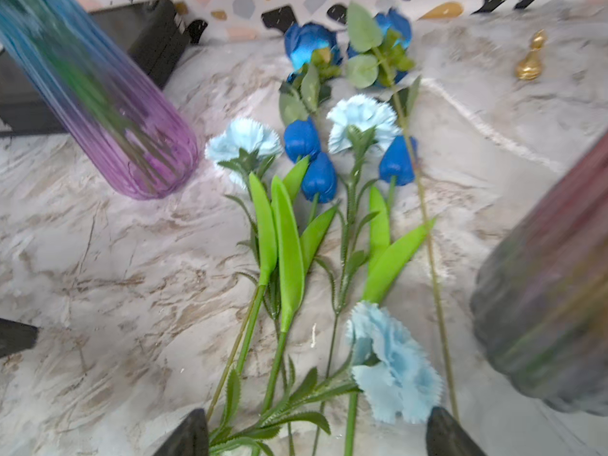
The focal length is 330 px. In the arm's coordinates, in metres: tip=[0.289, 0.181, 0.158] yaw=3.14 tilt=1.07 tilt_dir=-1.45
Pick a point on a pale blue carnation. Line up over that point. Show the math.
Pale blue carnation: pixel (358, 111)
Going straight down, the gripper lands at: (368, 452)
Gap right in the picture ≈ 0.017 m (measured parallel to the ground, though from here the point appears left of the landing spot)
Gap up in the picture ≈ 0.237 m
Picture right, in the arm's axes = (cos(yaw), sin(yaw)) = (cos(3.14), sin(3.14)) = (-1.000, 0.002)
Picture up, in the arm's axes = (-sin(yaw), cos(yaw)) = (-0.002, -1.000)
Move = gap right × picture right + gap up × picture up = 0.017 × (-1.000, 0.002) + 0.237 × (-0.002, -1.000) = (-0.017, -0.237) m
Target = tip + move = (0.289, 0.181) + (-0.017, -0.237) = (0.272, -0.056) m
Distance to move = √((-0.017)² + (-0.237)²) = 0.238 m
Already lined up (within 0.02 m)? 0.238 ≥ 0.02, so no
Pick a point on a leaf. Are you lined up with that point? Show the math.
Leaf: pixel (365, 32)
Going straight down, the gripper lands at: (368, 452)
Gap right in the picture ≈ 0.030 m
Gap up in the picture ≈ 0.334 m
Picture right, in the arm's axes = (cos(yaw), sin(yaw)) = (cos(3.14), sin(3.14)) = (-1.000, 0.002)
Picture up, in the arm's axes = (-sin(yaw), cos(yaw)) = (-0.002, -1.000)
Move = gap right × picture right + gap up × picture up = 0.030 × (-1.000, 0.002) + 0.334 × (-0.002, -1.000) = (-0.031, -0.334) m
Target = tip + move = (0.289, 0.181) + (-0.031, -0.334) = (0.258, -0.153) m
Distance to move = √((-0.031)² + (-0.334)²) = 0.335 m
Lined up (within 0.02 m)? 0.335 ≥ 0.02, so no
